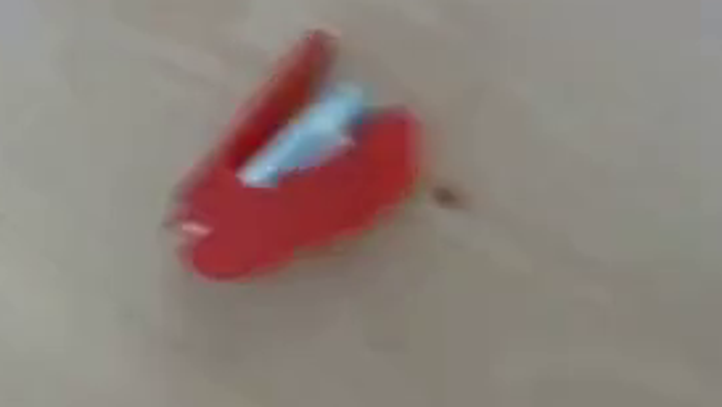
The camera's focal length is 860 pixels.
Give an estimate of the distance between the surface at <477, 75> and the surface at <691, 43>. Answer in centimeters.

3 centimeters.

What is the direct line distance between the red stapler at <300, 186> and the surface at <247, 48>? Answer in centimeters.

3 centimeters.

How far does the surface at <477, 75> lie from the point of view of this shot? Answer in centimeters.

14 centimeters.

distance from camera to the surface at <691, 43>? Answer in centimeters.

14 centimeters.

How much distance separates the camera from the red stapler at <300, 186>? Answer in centimeters.

13 centimeters.

